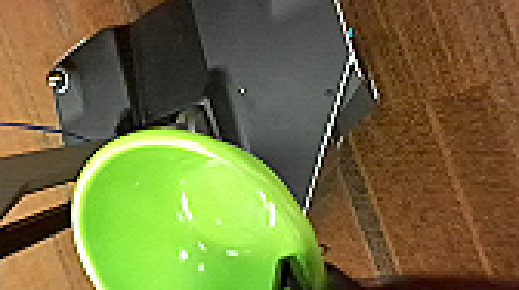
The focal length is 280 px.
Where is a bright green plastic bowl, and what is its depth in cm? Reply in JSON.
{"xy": [189, 223], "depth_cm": 16.9}
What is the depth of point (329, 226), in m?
0.748
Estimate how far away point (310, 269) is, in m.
0.113
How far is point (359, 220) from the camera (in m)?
0.720
